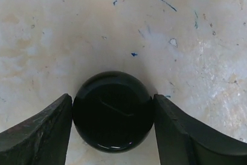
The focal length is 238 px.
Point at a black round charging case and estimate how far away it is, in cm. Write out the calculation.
Position in the image: (113, 111)
Endpoints: (113, 71), (113, 152)
Size in pixels = 152 − 71 = 81 px
Real size ≈ 4.8 cm
Depth = focal length × real size ÷ size in pixels = 238 × 4.8 ÷ 81 = 14.1 cm
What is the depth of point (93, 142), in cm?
13.9
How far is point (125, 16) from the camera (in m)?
0.151
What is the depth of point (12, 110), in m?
0.160
